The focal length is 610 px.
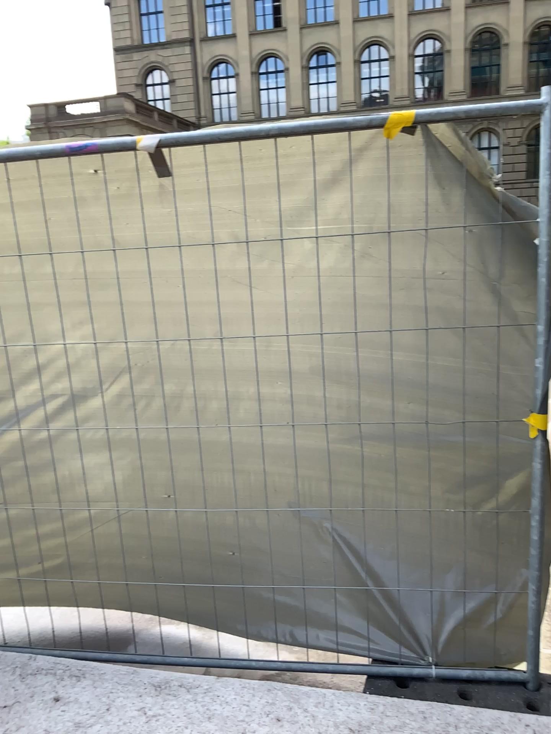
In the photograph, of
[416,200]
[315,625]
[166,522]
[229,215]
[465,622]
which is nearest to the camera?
[416,200]

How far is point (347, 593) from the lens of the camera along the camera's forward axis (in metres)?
2.31

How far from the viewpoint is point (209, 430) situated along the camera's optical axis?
242 cm

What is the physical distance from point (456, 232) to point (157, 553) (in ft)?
5.84

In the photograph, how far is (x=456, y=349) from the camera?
6.39 feet

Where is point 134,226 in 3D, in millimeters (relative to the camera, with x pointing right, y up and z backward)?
(-483, 472, -2084)

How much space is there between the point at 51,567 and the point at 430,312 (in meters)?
1.97

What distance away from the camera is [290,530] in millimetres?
2451

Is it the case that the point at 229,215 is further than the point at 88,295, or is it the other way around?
the point at 88,295

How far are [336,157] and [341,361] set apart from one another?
0.69 meters

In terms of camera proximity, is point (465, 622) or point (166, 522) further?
point (166, 522)

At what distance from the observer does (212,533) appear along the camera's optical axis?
2559 millimetres

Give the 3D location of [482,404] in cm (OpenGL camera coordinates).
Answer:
(66, -13, -196)

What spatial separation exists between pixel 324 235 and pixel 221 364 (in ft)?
2.11

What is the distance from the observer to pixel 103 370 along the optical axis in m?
2.41

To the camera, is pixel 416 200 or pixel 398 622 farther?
pixel 398 622

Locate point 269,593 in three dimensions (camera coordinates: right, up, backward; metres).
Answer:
(-0.03, -0.89, -2.38)

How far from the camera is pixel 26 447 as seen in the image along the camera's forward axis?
258 centimetres

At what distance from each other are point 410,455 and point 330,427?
1.01 ft

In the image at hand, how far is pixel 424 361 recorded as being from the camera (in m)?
2.01

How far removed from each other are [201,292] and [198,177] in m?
0.42

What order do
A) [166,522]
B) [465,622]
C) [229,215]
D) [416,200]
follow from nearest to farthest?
[416,200]
[229,215]
[465,622]
[166,522]

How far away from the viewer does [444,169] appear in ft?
5.76
